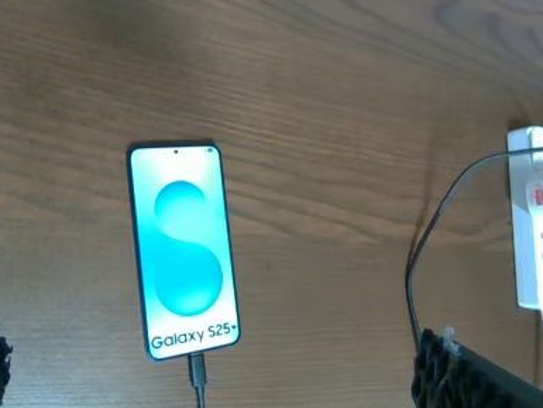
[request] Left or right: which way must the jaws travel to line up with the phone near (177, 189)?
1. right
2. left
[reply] 2
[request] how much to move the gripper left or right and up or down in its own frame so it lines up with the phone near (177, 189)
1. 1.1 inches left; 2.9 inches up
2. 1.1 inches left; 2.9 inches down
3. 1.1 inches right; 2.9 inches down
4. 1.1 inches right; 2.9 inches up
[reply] 2
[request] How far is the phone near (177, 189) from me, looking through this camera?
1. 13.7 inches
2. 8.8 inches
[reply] 1
